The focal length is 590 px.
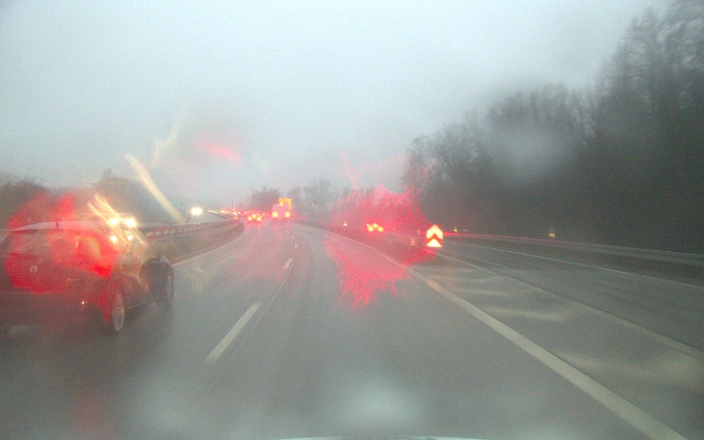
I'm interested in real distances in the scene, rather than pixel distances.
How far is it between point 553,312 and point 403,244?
1181 centimetres

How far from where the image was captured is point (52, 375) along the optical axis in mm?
5890

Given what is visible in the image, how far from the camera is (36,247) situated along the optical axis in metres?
6.25

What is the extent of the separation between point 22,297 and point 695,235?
2511 cm

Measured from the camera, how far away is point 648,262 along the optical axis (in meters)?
26.9

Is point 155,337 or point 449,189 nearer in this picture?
point 155,337

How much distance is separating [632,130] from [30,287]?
111 ft

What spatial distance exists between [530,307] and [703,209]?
1678 centimetres

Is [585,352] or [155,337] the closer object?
[585,352]

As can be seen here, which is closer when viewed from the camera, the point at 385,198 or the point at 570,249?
the point at 385,198

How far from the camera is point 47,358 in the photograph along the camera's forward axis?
5.99m

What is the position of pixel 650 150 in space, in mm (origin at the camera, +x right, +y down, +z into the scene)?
(17056, -3800, 33757)

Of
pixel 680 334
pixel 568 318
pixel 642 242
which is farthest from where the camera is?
pixel 642 242

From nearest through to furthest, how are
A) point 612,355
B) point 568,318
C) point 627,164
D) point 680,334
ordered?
point 612,355
point 680,334
point 568,318
point 627,164

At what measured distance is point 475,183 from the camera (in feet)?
68.6

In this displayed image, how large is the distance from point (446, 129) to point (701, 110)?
40.2m

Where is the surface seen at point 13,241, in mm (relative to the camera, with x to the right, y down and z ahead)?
(-3414, 205, 6045)

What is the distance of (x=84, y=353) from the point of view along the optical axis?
20.1ft

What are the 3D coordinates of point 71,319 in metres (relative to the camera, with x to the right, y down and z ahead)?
(-3.00, 1.02, 6.41)

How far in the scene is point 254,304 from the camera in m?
10.3

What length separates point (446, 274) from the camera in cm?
2098

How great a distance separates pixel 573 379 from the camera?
5611mm

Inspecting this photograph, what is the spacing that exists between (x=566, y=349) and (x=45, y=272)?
5631mm
